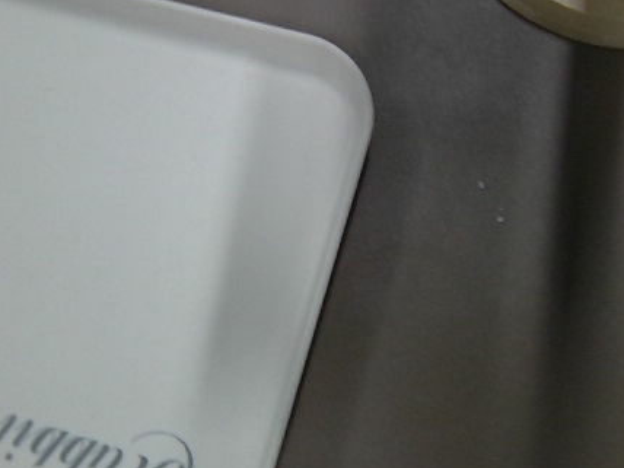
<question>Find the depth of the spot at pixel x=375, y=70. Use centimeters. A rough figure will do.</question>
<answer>That's 28 centimeters.</answer>
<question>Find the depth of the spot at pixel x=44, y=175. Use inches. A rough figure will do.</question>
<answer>Roughly 11 inches from the viewpoint.</answer>
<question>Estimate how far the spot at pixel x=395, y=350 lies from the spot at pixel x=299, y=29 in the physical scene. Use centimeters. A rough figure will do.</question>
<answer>About 14 centimeters.</answer>
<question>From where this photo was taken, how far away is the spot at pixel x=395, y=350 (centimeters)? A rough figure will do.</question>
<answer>Approximately 24 centimeters.</answer>
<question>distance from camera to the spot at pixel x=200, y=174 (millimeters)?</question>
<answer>It's 272 millimeters away.</answer>
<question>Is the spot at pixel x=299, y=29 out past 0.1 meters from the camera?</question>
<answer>yes</answer>
